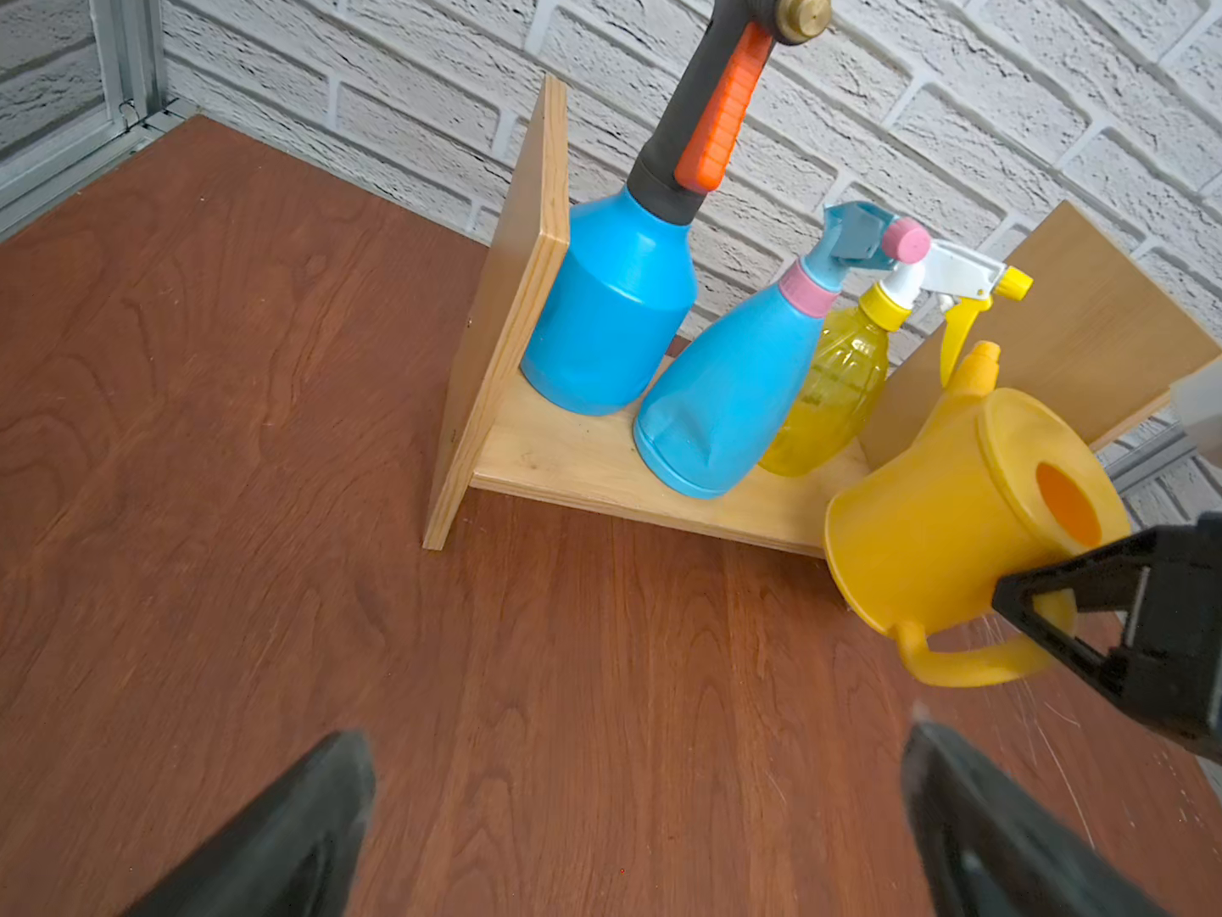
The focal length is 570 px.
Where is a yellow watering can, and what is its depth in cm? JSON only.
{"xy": [996, 498], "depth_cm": 26.6}
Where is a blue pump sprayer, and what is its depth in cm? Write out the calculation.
Position in the image: (719, 402)
Endpoints: (661, 478), (880, 207)
Size in the image = √((880 - 661)² + (478 - 207)²) = 348 px
Actual size ≈ 19.1 cm
Depth = focal length × actual size / size in the image = 570 × 19.1 / 348 = 31.3 cm
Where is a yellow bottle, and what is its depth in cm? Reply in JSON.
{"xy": [844, 384], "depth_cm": 37.9}
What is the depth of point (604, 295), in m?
0.31
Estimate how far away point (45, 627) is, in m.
0.26
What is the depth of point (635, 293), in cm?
31.1
